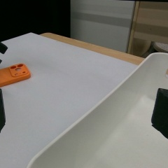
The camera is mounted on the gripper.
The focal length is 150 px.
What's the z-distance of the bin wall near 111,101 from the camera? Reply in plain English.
In this image, the depth of the bin wall near 111,101 is roughly 193 mm.
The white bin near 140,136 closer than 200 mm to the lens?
no
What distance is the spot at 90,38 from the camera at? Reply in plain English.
Seen from the camera, the spot at 90,38 lies at a depth of 1767 mm.
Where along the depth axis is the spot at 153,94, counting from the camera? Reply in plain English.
The spot at 153,94 has a depth from the camera of 311 mm.
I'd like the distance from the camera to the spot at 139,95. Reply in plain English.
The estimated depth of the spot at 139,95 from the camera is 299 mm.
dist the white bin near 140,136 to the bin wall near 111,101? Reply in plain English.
The white bin near 140,136 and the bin wall near 111,101 are 92 mm apart.
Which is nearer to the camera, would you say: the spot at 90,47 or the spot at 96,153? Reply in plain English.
Comparing how far the spot at 90,47 and the spot at 96,153 are from the camera, the nearer is the spot at 96,153.
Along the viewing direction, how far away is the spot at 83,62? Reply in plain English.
The distance from the camera to the spot at 83,62 is 449 mm.
